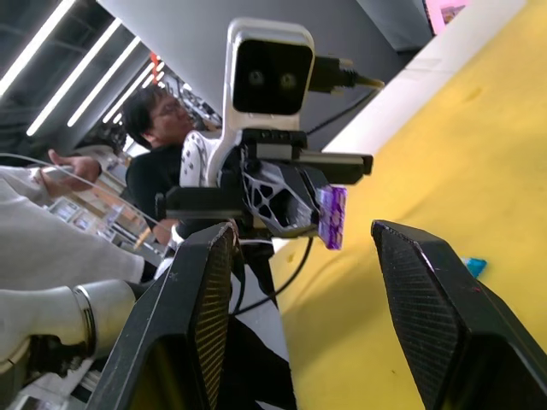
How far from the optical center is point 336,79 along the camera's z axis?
20.5 centimetres

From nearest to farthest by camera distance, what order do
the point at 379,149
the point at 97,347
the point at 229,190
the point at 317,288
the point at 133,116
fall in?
the point at 229,190
the point at 97,347
the point at 317,288
the point at 379,149
the point at 133,116

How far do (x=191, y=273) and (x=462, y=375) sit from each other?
5.5 centimetres

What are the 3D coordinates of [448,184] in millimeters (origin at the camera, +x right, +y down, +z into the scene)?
(164, -18, 318)

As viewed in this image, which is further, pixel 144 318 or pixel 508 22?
pixel 508 22

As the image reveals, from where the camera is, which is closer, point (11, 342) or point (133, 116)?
point (11, 342)

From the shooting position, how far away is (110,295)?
31.2 cm

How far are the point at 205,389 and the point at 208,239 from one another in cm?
3.5

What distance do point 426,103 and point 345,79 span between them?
27.7 centimetres

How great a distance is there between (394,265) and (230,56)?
0.442 ft

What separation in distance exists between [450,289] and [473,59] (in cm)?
45.3

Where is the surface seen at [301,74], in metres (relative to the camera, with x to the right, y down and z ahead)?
(0.013, -0.068, 0.177)

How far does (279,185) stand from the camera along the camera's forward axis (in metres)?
0.120

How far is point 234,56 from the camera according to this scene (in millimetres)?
167

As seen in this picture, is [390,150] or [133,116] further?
[133,116]

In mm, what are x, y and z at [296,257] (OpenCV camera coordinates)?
(27, 72, 446)

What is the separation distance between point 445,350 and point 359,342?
0.800ft

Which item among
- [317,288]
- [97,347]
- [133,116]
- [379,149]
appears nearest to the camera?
[97,347]

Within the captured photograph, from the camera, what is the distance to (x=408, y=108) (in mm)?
463

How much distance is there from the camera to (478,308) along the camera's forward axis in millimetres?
61

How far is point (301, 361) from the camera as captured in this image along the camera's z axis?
12.77 inches

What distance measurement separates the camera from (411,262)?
77mm

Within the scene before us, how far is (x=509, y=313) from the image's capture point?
61 mm
